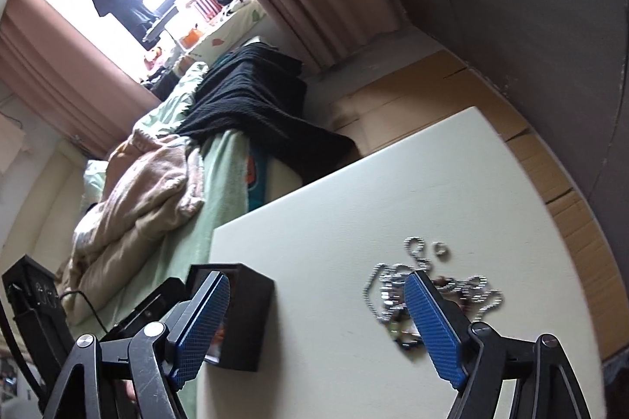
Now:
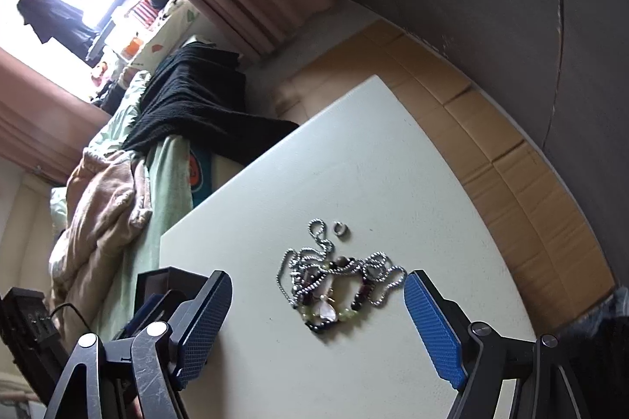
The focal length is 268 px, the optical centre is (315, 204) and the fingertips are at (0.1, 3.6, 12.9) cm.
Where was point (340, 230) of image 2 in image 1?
[440, 250]
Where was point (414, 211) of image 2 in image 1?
[513, 240]
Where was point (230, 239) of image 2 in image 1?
[308, 244]
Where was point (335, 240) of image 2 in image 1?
[434, 259]
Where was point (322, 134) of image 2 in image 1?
[421, 153]
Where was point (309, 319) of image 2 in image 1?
[399, 336]
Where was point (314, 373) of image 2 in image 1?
[395, 392]
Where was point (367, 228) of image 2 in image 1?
[467, 251]
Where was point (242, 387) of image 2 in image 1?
[301, 401]
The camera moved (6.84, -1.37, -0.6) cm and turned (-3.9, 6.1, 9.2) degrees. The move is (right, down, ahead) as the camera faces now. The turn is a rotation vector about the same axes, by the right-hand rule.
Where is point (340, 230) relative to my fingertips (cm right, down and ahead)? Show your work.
Match in image 1: (440, 250)
Lens distortion: too large to triangulate
Depth by eye: about 23.4 cm
Right of the camera = (x - centre x) * depth / focal length = (340 - 315) * 23.4 / 268 = 2.2 cm
Down from the camera = (y - centre y) * depth / focal length = (230 - 204) * 23.4 / 268 = 2.3 cm
Offset = (right, down, depth) - fingertips = (2.2, 2.3, 23.4) - (0.1, 3.6, 12.9) = (2.1, -1.3, 10.5) cm
Would closing now pinch that exact spot? no
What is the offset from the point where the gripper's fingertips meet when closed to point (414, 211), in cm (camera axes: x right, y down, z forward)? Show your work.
Match in image 1: (513, 240)
Lens distortion: too large to triangulate
Depth by eye: about 20.0 cm
Right of the camera: about 7.8 cm
Down from the camera: about 0.6 cm
Offset = (right, down, depth) - fingertips = (7.8, 0.6, 20.0) - (0.1, 3.6, 12.9) = (7.7, -3.0, 7.1) cm
Would closing now pinch that exact spot? no
